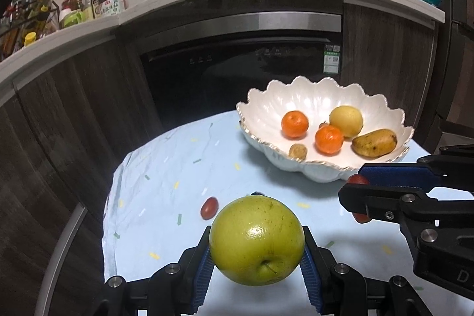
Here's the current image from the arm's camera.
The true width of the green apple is 4.4 cm.
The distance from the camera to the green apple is 8.1 cm.
